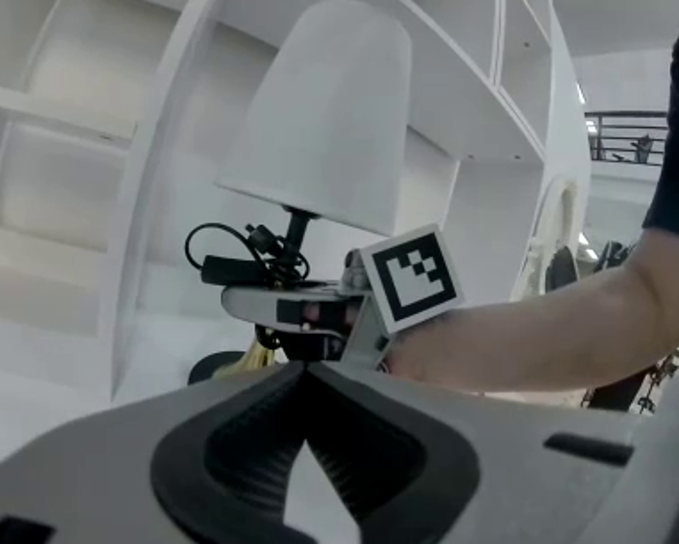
Estimate the camera's range to the lamp at column 323, row 122. (in centimeters) No need to be exact. Answer in JSON.
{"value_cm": 17}

Which is further into the scene, the spot at column 346, row 111 or the spot at column 394, row 393? Answer in JSON.
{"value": "spot at column 346, row 111"}

The spot at column 293, row 197 from the spot at column 346, row 111, distance, in centimeters? No need to be exact. Answer in JSON.
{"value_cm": 8}

